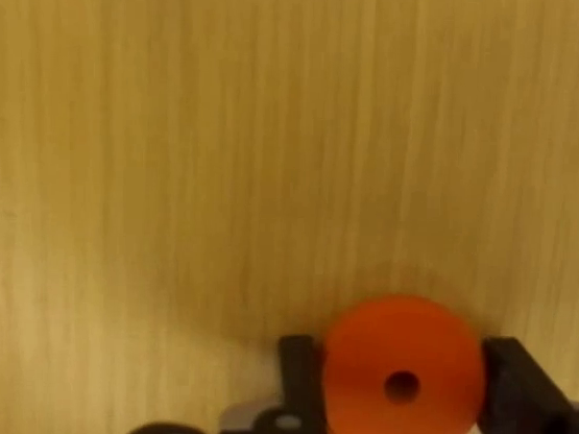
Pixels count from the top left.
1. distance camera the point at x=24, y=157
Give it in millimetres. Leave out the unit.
154
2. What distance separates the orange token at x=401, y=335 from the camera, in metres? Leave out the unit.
0.158
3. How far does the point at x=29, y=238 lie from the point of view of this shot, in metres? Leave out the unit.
0.157
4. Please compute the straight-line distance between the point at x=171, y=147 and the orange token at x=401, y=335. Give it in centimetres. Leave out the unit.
6.1
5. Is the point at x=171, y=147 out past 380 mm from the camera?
no
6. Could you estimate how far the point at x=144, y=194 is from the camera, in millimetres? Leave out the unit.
157
